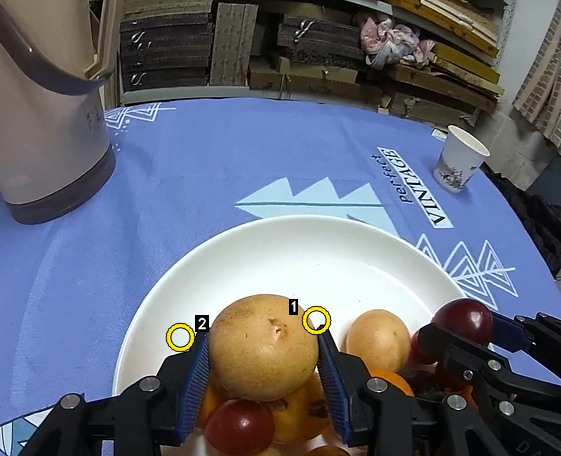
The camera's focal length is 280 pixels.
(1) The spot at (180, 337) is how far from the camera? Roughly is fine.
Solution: about 151 mm
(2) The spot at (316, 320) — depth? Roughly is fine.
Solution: about 184 mm
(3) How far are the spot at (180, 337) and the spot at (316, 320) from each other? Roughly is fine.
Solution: about 92 mm
